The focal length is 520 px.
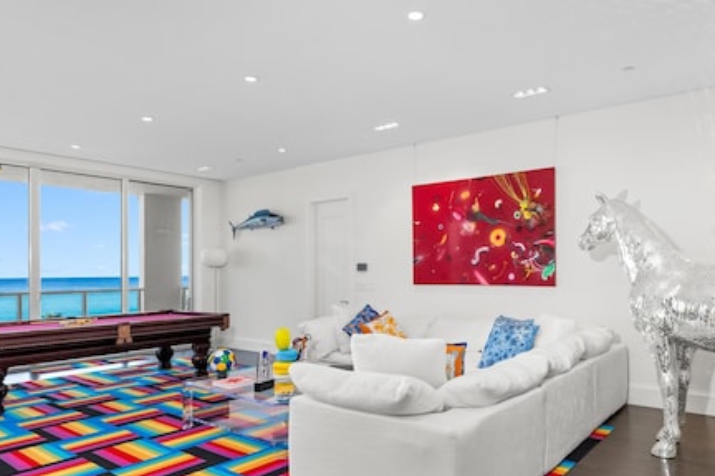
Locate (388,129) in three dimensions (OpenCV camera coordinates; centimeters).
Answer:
(34, -112, 553)

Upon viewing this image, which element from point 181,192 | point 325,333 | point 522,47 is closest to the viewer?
point 522,47

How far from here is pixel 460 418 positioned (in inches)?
84.7

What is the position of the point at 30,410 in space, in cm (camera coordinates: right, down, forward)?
(-279, 150, 459)

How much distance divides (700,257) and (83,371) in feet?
21.8

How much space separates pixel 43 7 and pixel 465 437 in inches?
128

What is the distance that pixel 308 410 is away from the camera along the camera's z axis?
2.52m

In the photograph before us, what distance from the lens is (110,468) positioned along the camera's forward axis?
3173 millimetres

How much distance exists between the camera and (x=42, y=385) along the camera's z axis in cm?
557

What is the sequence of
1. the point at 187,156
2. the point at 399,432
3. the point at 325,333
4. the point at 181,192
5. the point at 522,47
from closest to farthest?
the point at 399,432
the point at 522,47
the point at 325,333
the point at 187,156
the point at 181,192

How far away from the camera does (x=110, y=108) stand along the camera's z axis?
5.05m

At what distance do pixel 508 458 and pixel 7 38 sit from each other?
13.0ft

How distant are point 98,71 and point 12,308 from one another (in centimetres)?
508

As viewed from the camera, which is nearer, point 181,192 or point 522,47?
point 522,47

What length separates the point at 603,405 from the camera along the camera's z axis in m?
3.66

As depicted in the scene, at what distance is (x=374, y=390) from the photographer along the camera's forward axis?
225cm

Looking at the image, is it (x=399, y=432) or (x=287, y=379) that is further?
(x=287, y=379)

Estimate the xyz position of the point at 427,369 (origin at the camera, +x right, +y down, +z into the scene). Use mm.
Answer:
(357, 663, 2519)

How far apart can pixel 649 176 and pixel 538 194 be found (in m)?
0.99

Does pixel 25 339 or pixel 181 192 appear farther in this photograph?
pixel 181 192

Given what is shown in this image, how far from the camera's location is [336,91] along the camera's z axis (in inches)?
175

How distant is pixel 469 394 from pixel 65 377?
5.30 meters

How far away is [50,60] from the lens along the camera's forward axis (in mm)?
3950
